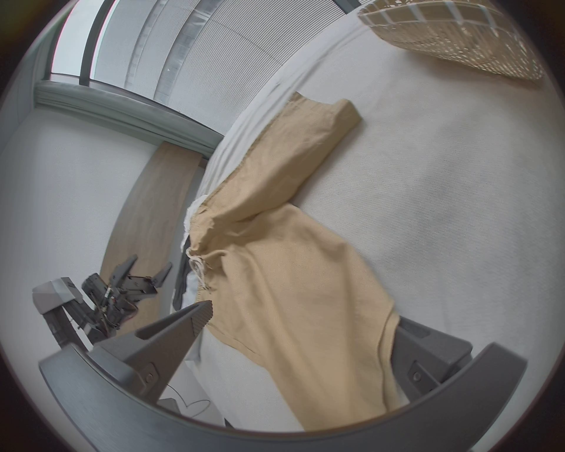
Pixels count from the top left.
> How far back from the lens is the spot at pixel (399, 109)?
approx. 0.098m
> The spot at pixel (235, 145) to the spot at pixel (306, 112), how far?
approx. 0.422m
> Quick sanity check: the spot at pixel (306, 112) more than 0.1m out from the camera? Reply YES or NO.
YES
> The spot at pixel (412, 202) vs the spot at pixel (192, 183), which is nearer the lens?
the spot at pixel (412, 202)
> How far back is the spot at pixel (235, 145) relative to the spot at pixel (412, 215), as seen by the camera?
approx. 0.471m
